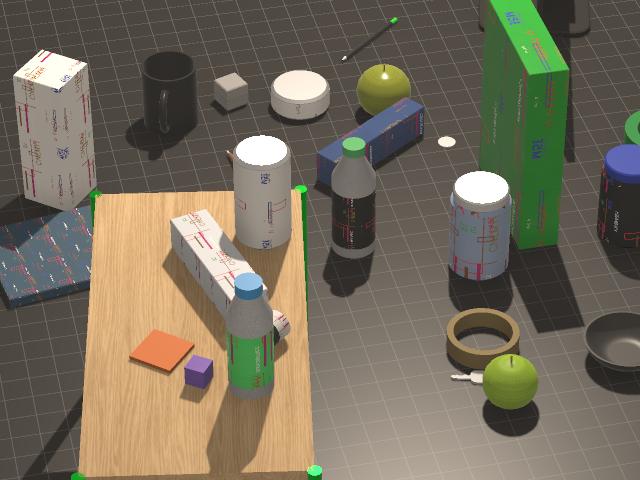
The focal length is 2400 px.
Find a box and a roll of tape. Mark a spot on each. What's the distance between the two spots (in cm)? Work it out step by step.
Box: at (376, 136), depth: about 336.9 cm
Roll of tape: at (481, 320), depth: about 310.8 cm
Difference across the image: about 28.1 cm
Depth difference = 336.9 - 310.8 = 26.1 cm
Total distance = sqrt(difference across the image^2 + depth difference^2) = sqrt(28.1^2 + 26.1^2) = 38.4 cm
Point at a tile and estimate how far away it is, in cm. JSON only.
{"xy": [162, 351], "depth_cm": 265.3}
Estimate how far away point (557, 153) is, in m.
3.15
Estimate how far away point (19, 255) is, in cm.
321.5
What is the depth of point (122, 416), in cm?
257.6
